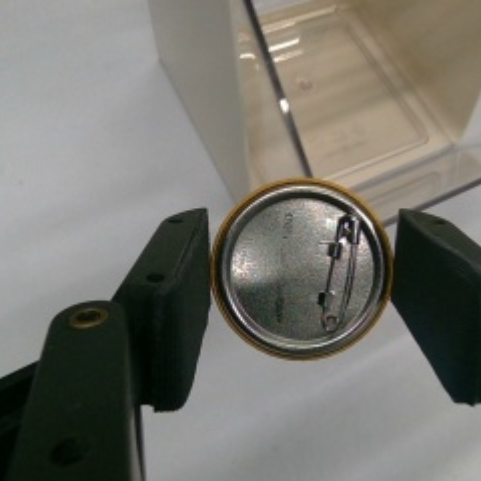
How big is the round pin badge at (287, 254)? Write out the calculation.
Actual size ≈ 4.3 cm
Endpoints: (238, 205), (365, 332)
Size in the image = √((365 − 238)² + (332 − 205)²) = 180 px
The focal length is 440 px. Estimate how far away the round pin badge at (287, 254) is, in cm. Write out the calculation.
Depth = focal length × actual size ÷ size in the image = 440 × 4.3 ÷ 180 = 10.5 cm
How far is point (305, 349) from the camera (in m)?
0.105
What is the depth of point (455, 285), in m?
0.084
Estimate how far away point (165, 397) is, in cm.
7.8
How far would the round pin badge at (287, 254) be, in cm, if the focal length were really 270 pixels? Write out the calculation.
Depth = focal length × actual size ÷ size in the image = 270 × 4.3 ÷ 180 = 6.5 cm
